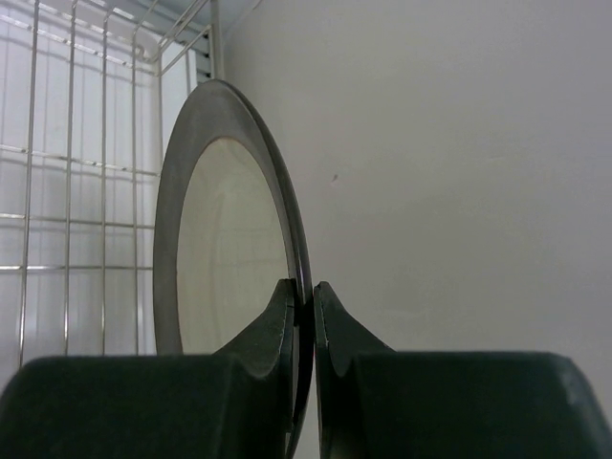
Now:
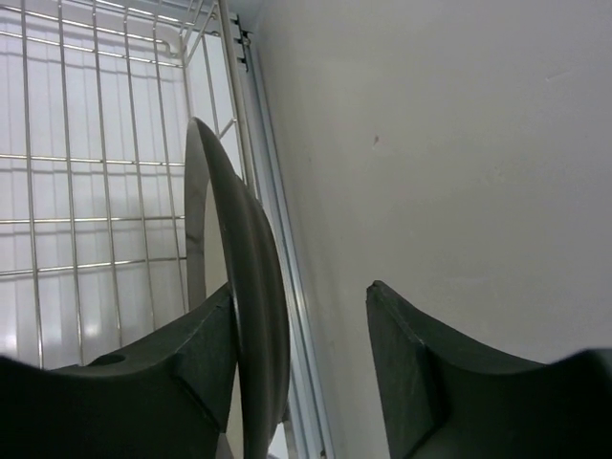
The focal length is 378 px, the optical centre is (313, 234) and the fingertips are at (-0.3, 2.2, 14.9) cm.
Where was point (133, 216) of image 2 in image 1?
[92, 220]
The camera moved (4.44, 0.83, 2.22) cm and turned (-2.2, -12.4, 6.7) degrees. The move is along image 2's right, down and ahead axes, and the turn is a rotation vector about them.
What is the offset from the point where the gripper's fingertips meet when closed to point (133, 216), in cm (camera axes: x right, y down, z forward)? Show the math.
Match in image 1: (92, 220)
Lens distortion: small
Without the rotation = (92, 220) rotated by (2.2, 12.4, -6.7) degrees = (190, 226)
Shift in x = 190 - 133 = 57 px
Pixels from centre = 190 - 313 = -123 px
Depth = (focal length * move right - pixels from centre * move ahead) / shift = (378 * 4.44 - (-123) * 2.22) / 57 = (1678.32 - (-273.06)) / 57 = 1951.38 / 57 = 34.2 cm
Right of the camera = (x - centre x) * depth / focal length = (133 - 313) * 34.2 / 378 = -16.3 cm
Down from the camera = (y - centre y) * depth / focal length = (216 - 234) * 34.2 / 378 = -1.6 cm
From the fingertips = (right, down, depth) - fingertips = (-16.3, -1.6, 34.2) - (-0.3, 2.2, 14.9) = (-16.0, -3.8, 19.3) cm
Would the fingertips close on that exact spot? no
